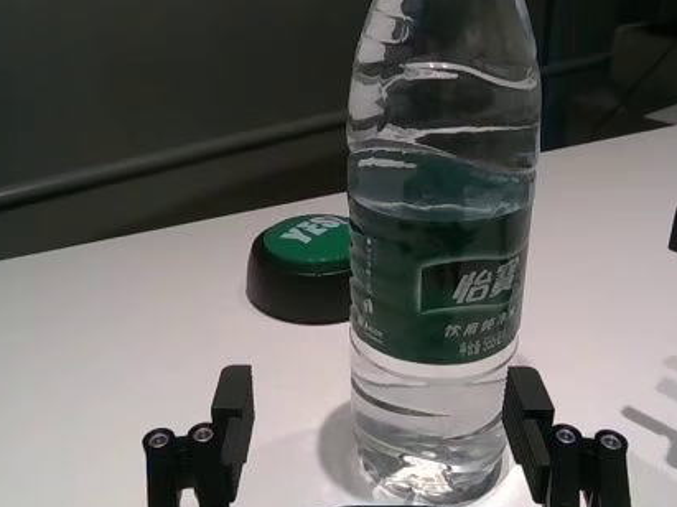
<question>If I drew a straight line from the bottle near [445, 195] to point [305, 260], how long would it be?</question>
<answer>17.5 centimeters</answer>
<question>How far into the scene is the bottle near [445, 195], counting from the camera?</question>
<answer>19.9 centimeters</answer>
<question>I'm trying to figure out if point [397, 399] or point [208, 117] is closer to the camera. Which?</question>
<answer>Point [397, 399]</answer>
